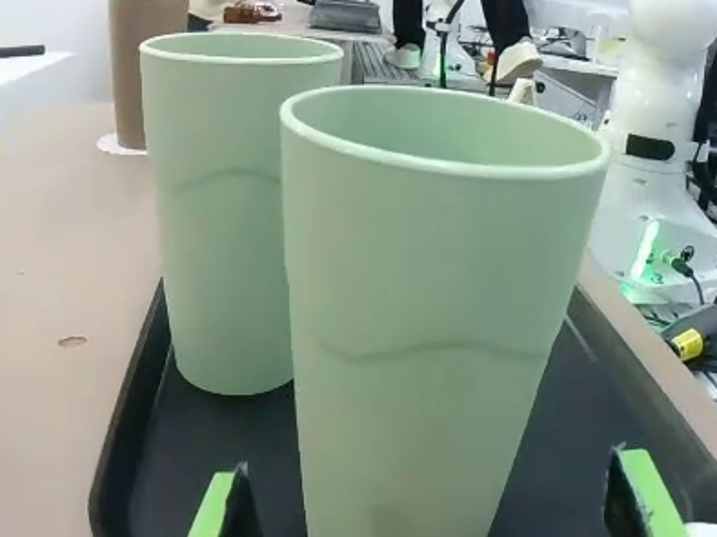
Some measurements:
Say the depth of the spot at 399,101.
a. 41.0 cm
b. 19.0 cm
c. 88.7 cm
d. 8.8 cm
b. 19.0 cm
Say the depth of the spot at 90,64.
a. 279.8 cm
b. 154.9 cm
a. 279.8 cm
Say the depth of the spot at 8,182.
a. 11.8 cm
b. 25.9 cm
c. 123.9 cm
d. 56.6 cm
d. 56.6 cm
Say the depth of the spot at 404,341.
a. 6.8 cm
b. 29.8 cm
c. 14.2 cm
c. 14.2 cm
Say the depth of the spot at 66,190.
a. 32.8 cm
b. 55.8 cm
b. 55.8 cm
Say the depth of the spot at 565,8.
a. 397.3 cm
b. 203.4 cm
b. 203.4 cm
